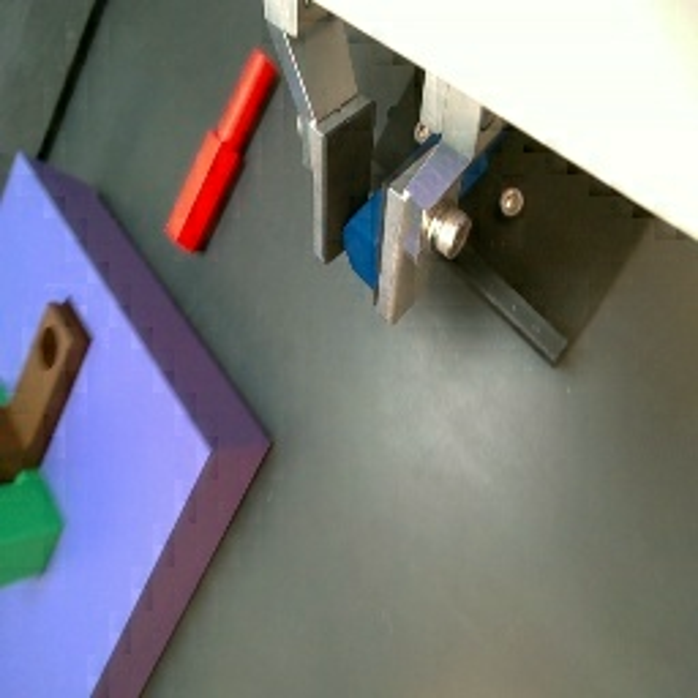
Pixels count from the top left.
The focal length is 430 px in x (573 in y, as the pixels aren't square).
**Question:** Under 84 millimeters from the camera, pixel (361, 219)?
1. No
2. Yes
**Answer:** 1.

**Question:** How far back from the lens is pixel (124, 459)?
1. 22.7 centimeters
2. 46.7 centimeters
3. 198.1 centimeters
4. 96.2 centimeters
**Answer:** 1.

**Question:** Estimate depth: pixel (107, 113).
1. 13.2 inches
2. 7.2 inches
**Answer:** 1.

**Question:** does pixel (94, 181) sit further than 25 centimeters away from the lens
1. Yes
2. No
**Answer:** 1.

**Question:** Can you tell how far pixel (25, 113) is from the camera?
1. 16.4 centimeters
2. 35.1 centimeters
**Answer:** 2.

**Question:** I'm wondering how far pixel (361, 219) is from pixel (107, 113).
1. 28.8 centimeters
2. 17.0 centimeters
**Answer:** 1.

